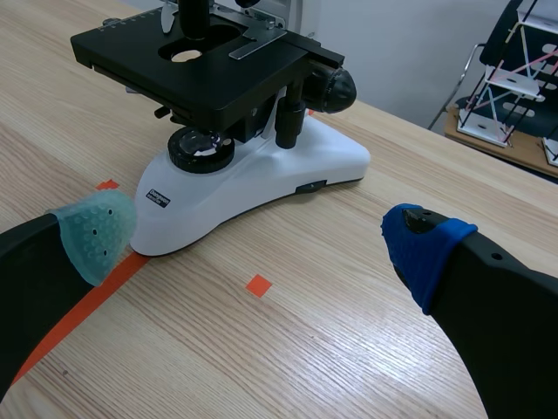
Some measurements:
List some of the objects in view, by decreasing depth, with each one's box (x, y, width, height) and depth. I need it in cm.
1. white rack: [457, 109, 51, 39], 108.7 cm
2. dark chair: [428, 0, 130, 137], 99.0 cm
3. white rack: [485, 65, 56, 34], 98.6 cm
4. orange tape: [96, 179, 23, 11], 40.0 cm
5. orange tape: [246, 275, 26, 23], 34.1 cm
6. orange tape: [12, 252, 137, 132], 33.9 cm
7. white and black microscope: [71, 0, 300, 256], 23.2 cm

